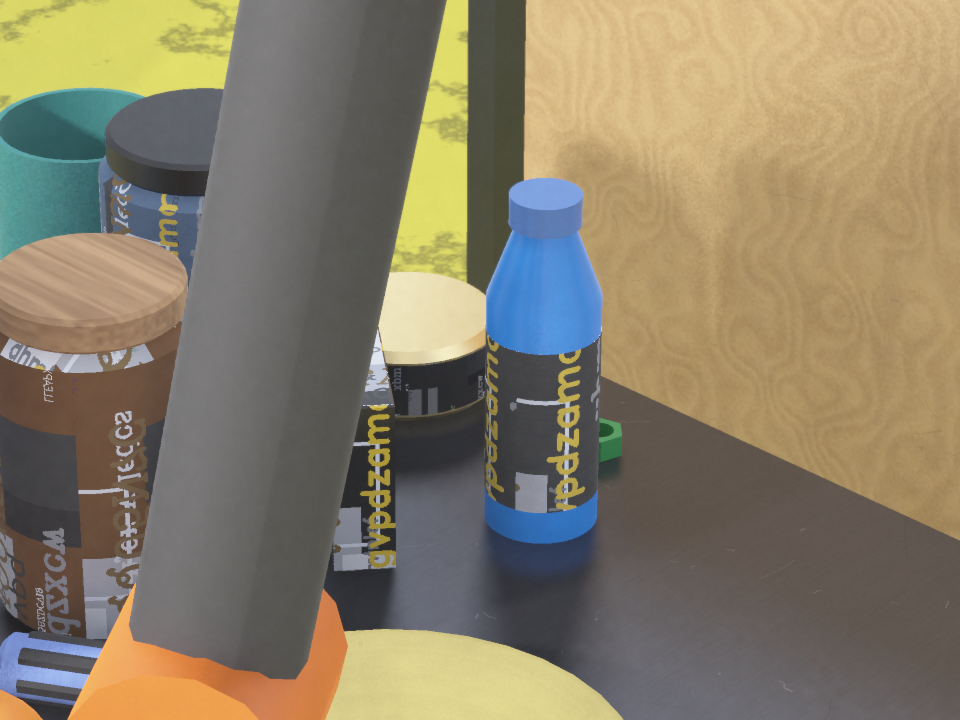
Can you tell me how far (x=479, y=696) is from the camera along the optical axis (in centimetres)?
135.4

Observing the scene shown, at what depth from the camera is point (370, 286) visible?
3.225ft

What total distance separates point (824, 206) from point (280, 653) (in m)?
0.786

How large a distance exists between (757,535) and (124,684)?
1.657 feet

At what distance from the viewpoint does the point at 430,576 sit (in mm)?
1453

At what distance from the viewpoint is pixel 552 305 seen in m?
1.425

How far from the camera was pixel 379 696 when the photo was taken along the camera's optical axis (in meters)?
1.358

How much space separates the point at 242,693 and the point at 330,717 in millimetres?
324

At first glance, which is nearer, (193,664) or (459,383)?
(193,664)

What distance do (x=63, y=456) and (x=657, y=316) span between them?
1.938 feet

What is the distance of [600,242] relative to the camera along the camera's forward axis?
1.900 meters

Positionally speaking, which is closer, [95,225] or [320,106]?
[320,106]

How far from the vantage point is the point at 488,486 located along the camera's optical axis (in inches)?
58.28

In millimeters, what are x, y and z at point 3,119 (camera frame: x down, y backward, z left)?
(-109, -1593, 216)

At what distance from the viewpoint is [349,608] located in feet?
4.697

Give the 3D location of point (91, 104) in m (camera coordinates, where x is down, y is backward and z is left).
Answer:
(-0.118, -1.621, 0.179)

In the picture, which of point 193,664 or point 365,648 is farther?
point 365,648
